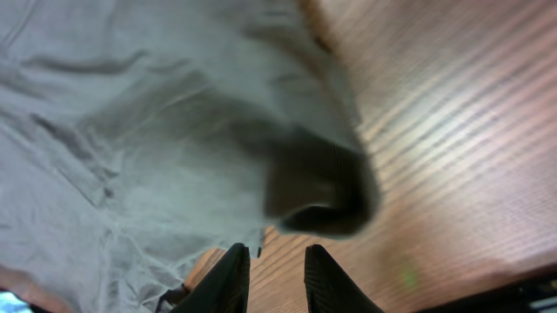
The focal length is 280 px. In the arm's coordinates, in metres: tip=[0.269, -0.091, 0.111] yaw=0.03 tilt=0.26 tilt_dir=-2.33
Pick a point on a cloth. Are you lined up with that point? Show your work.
Cloth: pixel (178, 140)
Spot straight below the gripper: (309, 108)
Offset right in the image ≈ -0.102 m
Offset up in the image ≈ -0.038 m
Image right, in the arm's axes = (cos(yaw), sin(yaw)) = (cos(0.03), sin(0.03)) = (1.000, 0.030)
Image up, in the arm's axes = (-sin(yaw), cos(yaw)) = (-0.030, 1.000)
Move = offset right * image right + offset up * image up = -0.102 * (1.000, 0.030) + (-0.038) * (-0.030, 1.000) = (-0.101, -0.041) m
Goal = tip + move = (0.269, -0.091) + (-0.101, -0.041) = (0.168, -0.132) m
Length of the move = sqrt((-0.101)^2 + (-0.041)^2) = 0.109 m
Lined up (within 0.02 m)? 0.109 >= 0.02, so no
